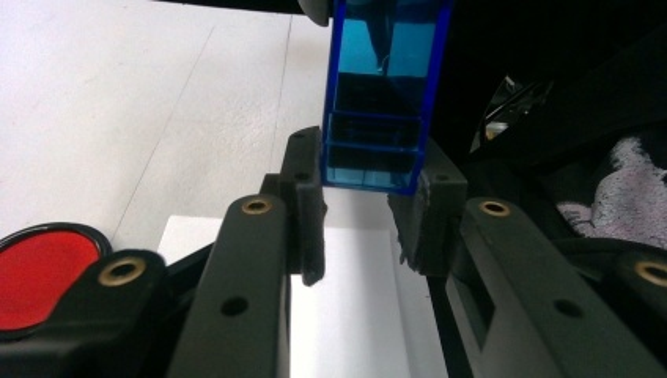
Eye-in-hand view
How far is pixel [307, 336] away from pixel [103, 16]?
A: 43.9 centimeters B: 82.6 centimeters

A

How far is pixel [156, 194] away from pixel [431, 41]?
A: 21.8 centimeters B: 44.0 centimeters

A

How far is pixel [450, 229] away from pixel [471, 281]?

1.4 centimeters.

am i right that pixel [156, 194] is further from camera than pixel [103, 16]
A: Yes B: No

B

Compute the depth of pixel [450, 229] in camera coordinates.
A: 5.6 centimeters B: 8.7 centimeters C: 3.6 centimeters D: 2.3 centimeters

B

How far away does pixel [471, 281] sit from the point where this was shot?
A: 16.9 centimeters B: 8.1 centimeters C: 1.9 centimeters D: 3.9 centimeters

B

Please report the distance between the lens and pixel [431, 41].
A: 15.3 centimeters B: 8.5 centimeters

B

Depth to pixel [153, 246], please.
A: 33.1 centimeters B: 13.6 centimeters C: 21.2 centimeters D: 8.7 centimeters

C

